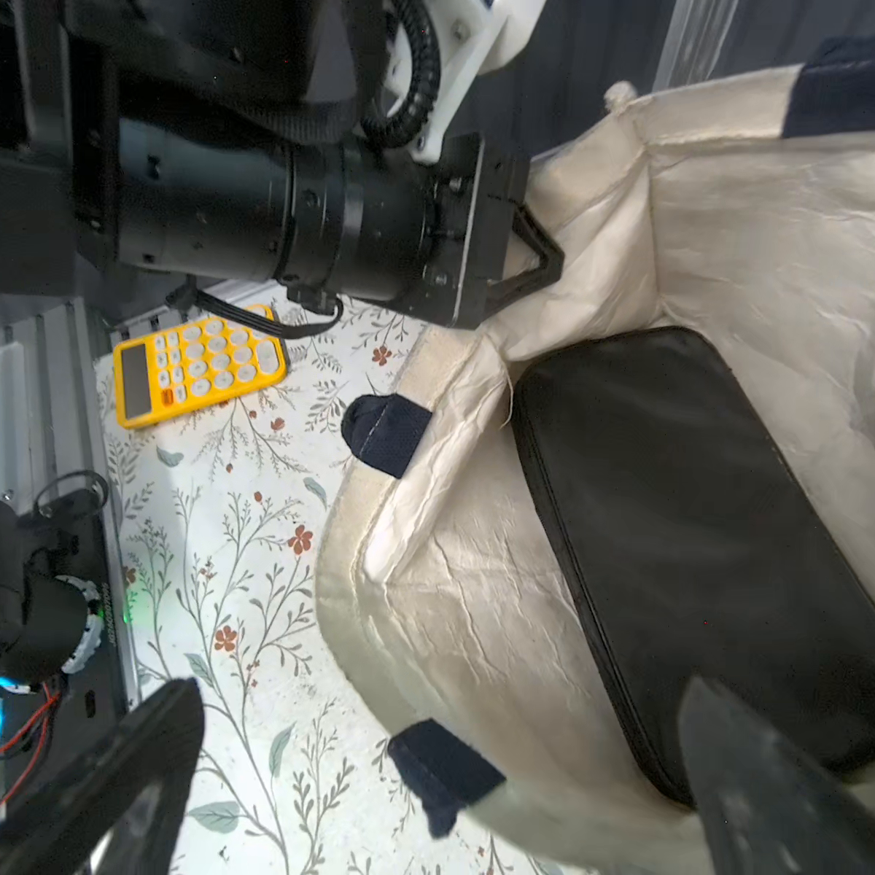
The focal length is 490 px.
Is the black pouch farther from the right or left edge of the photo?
Left

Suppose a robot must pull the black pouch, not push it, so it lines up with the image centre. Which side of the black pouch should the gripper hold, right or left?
Left

